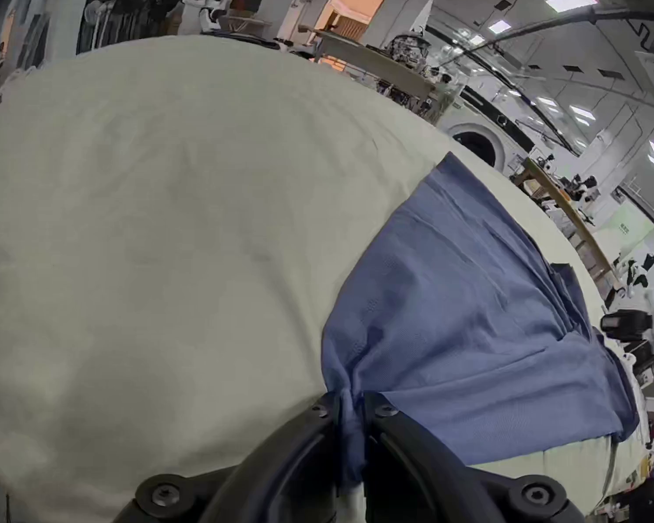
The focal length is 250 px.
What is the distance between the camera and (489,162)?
4.186ft

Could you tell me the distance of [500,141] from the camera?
3.751ft

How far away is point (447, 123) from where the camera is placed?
120.7 centimetres

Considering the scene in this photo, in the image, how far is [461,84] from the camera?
1.074 meters

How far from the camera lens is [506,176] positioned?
4.188ft

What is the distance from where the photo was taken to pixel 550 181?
1187mm

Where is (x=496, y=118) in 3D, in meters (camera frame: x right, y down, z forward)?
(0.939, -0.858, 1.067)

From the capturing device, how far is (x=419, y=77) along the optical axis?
1136mm

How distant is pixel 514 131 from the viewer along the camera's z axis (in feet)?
3.517

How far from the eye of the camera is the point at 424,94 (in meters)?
1.245

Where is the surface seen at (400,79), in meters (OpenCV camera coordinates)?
(0.410, -1.104, 1.210)

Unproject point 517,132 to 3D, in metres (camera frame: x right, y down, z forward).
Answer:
(1.099, -0.804, 1.070)
